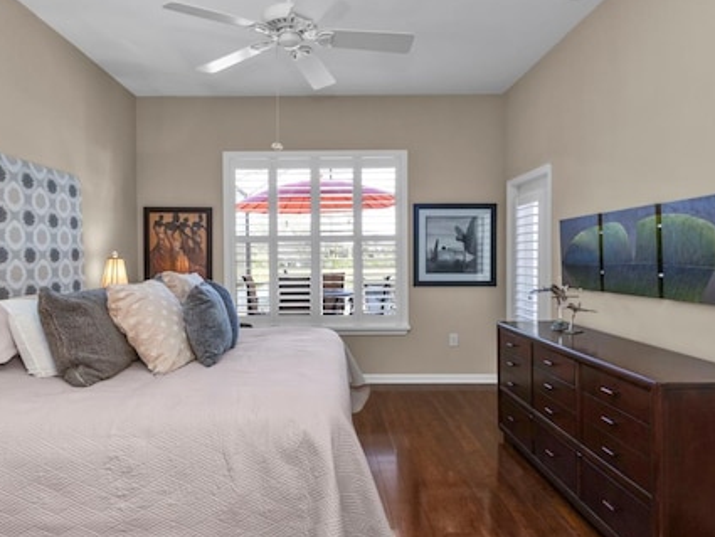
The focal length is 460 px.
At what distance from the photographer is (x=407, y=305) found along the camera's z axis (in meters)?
4.71

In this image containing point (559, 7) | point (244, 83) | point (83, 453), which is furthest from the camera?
point (244, 83)

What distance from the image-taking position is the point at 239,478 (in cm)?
155

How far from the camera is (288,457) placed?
5.15 feet

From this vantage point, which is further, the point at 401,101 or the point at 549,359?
the point at 401,101

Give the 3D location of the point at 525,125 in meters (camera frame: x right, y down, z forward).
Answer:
(1.49, -1.28, 4.27)

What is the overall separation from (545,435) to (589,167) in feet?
5.85

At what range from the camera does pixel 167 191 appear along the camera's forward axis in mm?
4555

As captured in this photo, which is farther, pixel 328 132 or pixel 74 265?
pixel 328 132

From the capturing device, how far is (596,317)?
317 centimetres

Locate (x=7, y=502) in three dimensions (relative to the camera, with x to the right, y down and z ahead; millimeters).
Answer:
(-1186, 792, 1477)

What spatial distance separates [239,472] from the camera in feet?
5.10

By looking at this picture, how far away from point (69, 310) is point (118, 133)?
2704mm

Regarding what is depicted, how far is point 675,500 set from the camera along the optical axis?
1.84m

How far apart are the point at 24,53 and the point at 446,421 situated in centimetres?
393

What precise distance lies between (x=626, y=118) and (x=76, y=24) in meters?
3.62

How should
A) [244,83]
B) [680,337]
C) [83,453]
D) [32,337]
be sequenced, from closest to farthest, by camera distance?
[83,453] < [32,337] < [680,337] < [244,83]

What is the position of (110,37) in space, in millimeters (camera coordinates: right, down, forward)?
(-1822, -1691, 3273)

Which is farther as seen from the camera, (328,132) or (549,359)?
(328,132)

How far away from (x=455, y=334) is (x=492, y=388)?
615 mm

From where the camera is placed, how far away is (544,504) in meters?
2.53

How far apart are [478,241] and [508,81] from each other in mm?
1515

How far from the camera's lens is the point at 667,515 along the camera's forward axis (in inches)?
72.3
